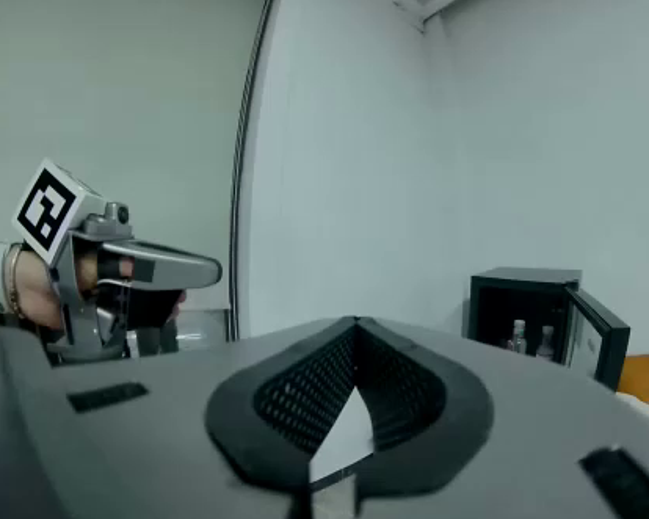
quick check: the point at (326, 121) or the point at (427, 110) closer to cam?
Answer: The point at (326, 121).
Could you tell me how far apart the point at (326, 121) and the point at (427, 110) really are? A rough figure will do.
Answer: Roughly 74 centimetres.
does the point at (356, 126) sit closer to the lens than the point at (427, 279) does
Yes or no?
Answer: Yes.
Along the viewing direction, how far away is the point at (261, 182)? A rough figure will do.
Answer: Roughly 74 centimetres.
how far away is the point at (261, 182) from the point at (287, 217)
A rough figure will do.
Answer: Roughly 15 centimetres.
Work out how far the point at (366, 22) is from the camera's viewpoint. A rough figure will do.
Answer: Roughly 84 centimetres.
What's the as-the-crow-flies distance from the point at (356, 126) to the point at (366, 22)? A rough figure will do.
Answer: Roughly 67 centimetres.
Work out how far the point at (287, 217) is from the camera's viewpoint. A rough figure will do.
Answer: Roughly 80 centimetres.
